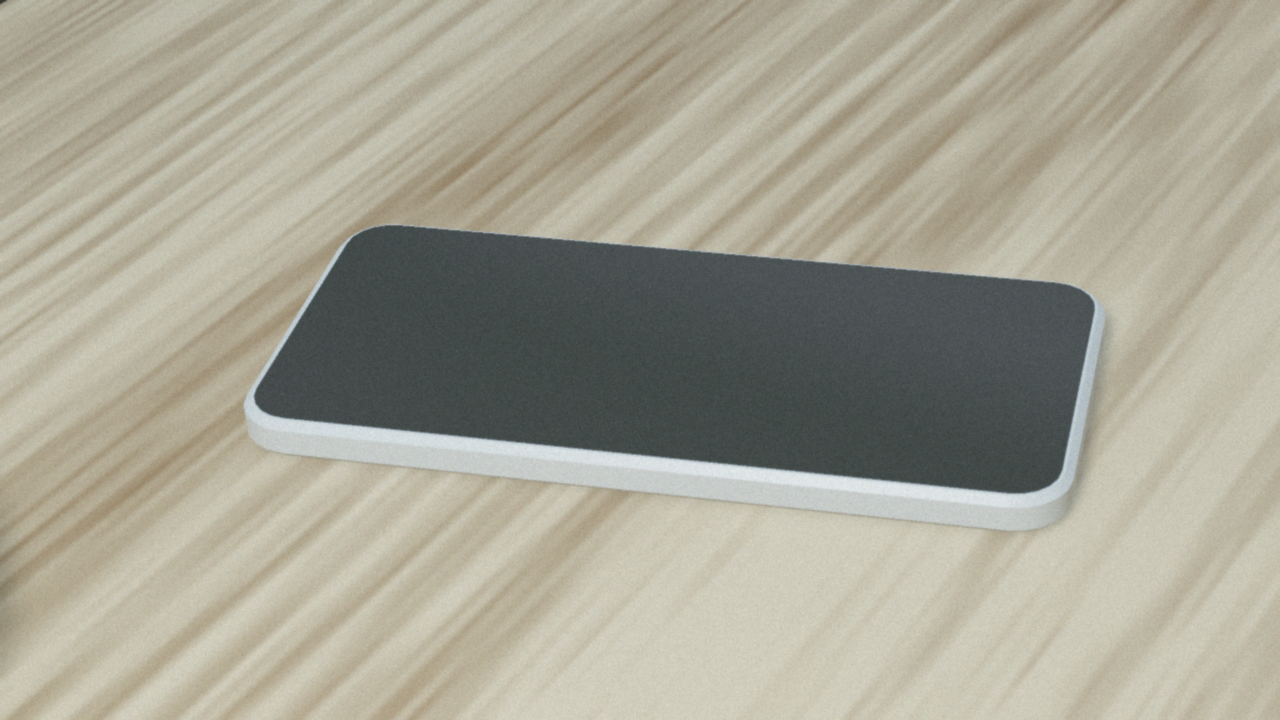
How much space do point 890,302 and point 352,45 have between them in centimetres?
18.0

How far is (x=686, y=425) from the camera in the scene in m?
0.526

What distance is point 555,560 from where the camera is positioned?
1.665 ft

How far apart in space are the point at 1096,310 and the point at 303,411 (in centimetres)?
15.3

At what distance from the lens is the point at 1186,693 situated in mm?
470

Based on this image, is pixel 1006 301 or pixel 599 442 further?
pixel 1006 301

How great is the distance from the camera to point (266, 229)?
60.9 centimetres

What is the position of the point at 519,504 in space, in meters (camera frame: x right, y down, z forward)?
(-0.022, 0.026, 0.522)

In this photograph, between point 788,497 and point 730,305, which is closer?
point 788,497

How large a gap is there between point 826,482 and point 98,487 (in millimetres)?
136

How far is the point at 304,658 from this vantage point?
1.599ft

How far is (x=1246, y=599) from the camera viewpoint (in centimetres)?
49.0

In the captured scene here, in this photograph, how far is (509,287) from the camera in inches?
22.43

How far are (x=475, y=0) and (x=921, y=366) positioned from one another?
0.669ft

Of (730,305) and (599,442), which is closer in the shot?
(599,442)

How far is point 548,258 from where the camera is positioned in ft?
1.897

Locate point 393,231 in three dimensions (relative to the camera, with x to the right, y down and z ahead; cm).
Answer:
(-5.1, -2.6, 59.0)

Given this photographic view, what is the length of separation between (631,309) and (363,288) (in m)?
0.055

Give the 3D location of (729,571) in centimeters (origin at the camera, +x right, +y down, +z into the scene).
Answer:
(1.6, 3.7, 50.3)

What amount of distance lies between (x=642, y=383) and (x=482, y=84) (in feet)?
0.473

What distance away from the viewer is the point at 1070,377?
53.4 cm
